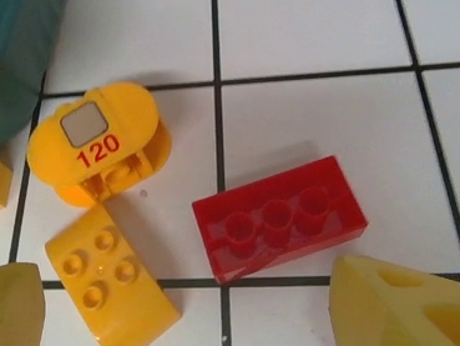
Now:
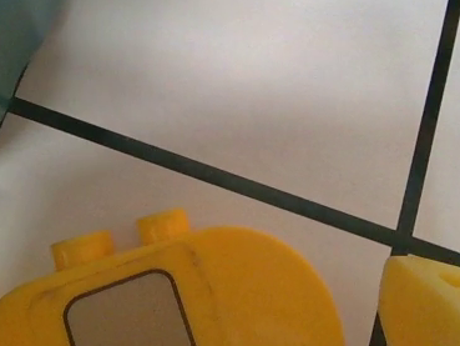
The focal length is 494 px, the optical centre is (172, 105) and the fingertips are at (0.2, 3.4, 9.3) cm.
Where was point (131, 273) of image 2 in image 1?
[80, 104]
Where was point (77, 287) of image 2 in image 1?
[63, 114]
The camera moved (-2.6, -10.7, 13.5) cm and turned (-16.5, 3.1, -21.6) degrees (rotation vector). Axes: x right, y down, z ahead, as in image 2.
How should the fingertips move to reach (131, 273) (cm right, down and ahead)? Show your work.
Same point in image 1: (80, 104)
Lens distortion: small
Corrected for the turn = (80, 104) rotated by (16.5, -3.1, 21.6) degrees = (82, -82)
Parallax in y = -82 - 273 = -355 px
Pixels from centre = -82 - 105 = -187 px
Depth = (focal length · move down - pixels from centre · move ahead) / parallax = (494 · (-10.7) - (-187) · 13.5) / (-355) = (-5285.8 - (-2524.5)) / (-355) = -2761.3 / (-355) = 7.8 cm
Right of the camera = (x - centre x) · depth / focal length = (131 - 172) · 7.8 / 494 = -0.6 cm
Down from the camera = (y - centre y) · depth / focal length = (273 - 105) · 7.8 / 494 = 2.7 cm
From the fingertips = (right, down, depth) - fingertips = (-0.6, 2.7, 7.8) - (0.2, 3.4, 9.3) = (-0.8, -0.7, -1.5) cm
Would closing now pinch that exact spot? maybe
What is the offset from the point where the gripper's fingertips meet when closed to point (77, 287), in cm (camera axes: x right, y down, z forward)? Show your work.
Same point in image 1: (63, 114)
Lens distortion: small
Corrected for the turn = (63, 114) rotated by (16.5, -3.1, 21.6) degrees = (61, -79)
Parallax in y = -79 - 287 = -366 px
Pixels from centre = -79 - 105 = -184 px
Depth = (focal length · move down - pixels from centre · move ahead) / parallax = (494 · (-10.7) - (-184) · 13.5) / (-366) = (-5285.8 - (-2484)) / (-366) = -2801.8 / (-366) = 7.7 cm
Right of the camera = (x - centre x) · depth / focal length = (77 - 172) · 7.7 / 494 = -1.5 cm
Down from the camera = (y - centre y) · depth / focal length = (287 - 105) · 7.7 / 494 = 2.8 cm
From the fingertips = (right, down, depth) - fingertips = (-1.5, 2.8, 7.7) - (0.2, 3.4, 9.3) = (-1.7, -0.6, -1.6) cm
Would closing now pinch that exact spot? maybe
